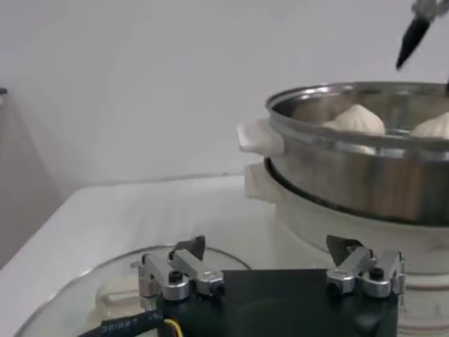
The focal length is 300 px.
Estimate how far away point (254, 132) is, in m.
0.330
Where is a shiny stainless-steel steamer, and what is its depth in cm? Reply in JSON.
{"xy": [398, 178], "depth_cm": 23.3}
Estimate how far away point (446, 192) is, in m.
0.228
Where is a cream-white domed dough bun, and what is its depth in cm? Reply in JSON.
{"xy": [357, 119], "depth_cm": 40.7}
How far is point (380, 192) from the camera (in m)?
0.242
